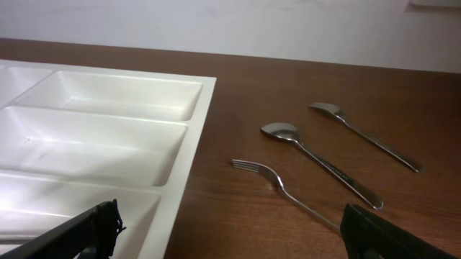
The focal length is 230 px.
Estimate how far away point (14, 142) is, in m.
0.312
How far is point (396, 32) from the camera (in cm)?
52.4
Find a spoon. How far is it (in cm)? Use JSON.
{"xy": [281, 130], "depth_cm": 35.5}
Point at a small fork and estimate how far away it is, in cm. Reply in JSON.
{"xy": [252, 166], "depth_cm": 31.1}
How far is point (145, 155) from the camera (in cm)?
31.8
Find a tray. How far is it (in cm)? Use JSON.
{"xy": [101, 125], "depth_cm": 30.7}
